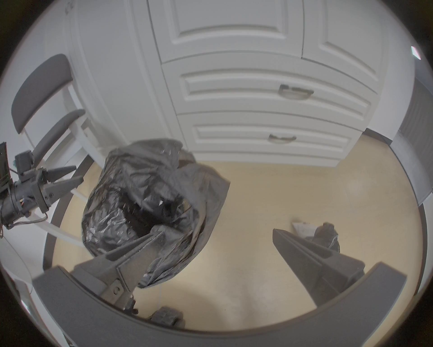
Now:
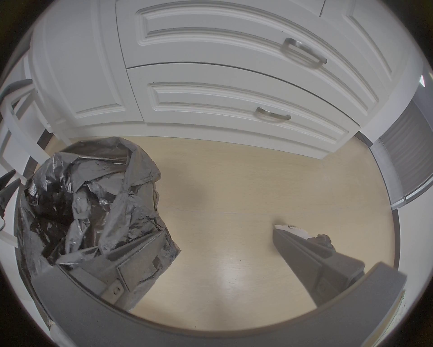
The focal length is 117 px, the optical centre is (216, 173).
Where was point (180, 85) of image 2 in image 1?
[215, 126]
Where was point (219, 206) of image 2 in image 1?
[247, 209]
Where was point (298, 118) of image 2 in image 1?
[303, 136]
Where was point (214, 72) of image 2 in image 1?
[237, 116]
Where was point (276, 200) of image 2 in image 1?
[292, 204]
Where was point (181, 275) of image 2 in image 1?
[218, 261]
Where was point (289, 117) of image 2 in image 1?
[295, 138]
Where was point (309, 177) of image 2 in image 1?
[323, 183]
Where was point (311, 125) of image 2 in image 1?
[315, 140]
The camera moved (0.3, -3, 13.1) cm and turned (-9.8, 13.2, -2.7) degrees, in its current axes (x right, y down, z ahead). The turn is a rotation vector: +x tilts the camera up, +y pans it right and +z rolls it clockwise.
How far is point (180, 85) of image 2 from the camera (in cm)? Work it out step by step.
Match in image 1: (215, 126)
Lens distortion: too large to triangulate
Depth by eye ≈ 24.1 cm
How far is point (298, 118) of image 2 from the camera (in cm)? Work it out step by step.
Match in image 1: (303, 136)
Lens distortion: too large to triangulate
Depth by eye ≈ 29.1 cm
